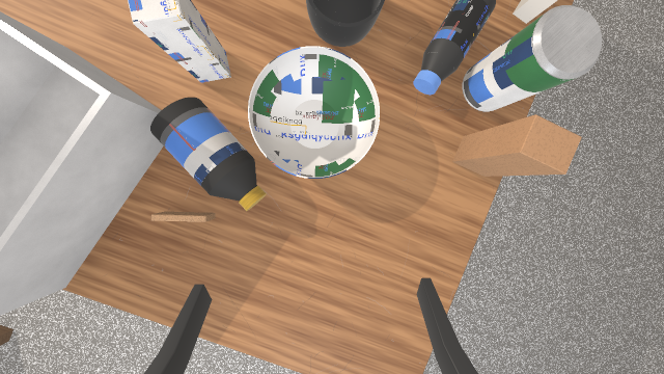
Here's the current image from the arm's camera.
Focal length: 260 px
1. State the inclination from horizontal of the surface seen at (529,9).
around 90 degrees
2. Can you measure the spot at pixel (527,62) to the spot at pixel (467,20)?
around 101mm
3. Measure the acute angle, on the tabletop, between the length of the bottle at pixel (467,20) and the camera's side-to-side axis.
around 58 degrees
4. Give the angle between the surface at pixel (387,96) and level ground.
around 0 degrees
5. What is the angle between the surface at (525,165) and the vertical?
around 0 degrees
